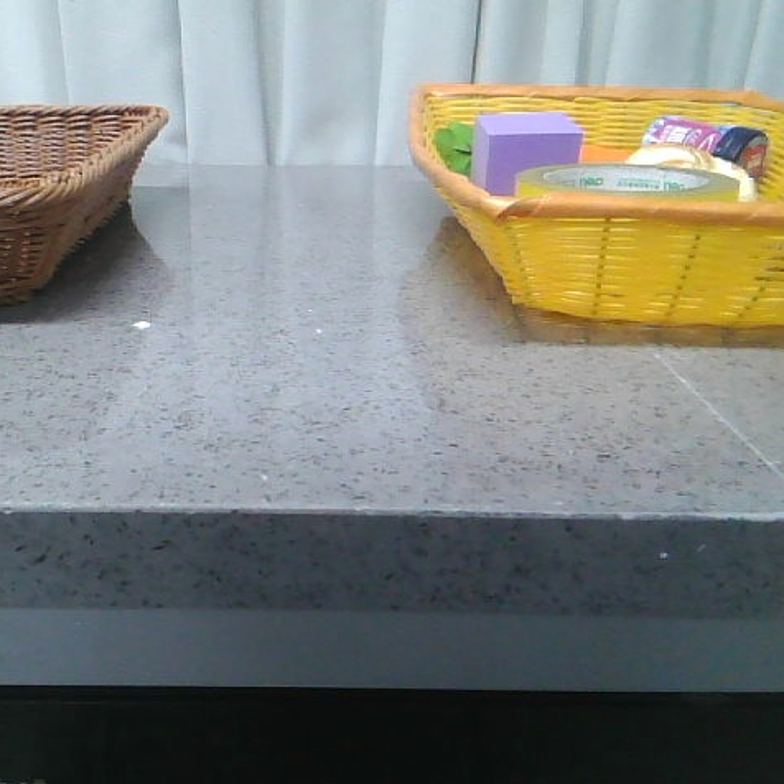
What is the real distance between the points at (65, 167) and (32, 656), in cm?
47.8
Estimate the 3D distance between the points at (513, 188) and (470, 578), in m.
0.35
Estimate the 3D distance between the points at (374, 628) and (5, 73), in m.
0.74
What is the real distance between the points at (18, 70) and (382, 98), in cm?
37.2
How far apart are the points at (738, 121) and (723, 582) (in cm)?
56.0
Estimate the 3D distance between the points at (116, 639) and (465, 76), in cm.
68.4
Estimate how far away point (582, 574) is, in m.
0.26
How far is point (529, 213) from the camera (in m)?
0.33
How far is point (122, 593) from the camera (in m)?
0.26
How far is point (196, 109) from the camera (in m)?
0.81
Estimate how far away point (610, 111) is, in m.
0.68
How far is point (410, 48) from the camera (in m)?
0.79
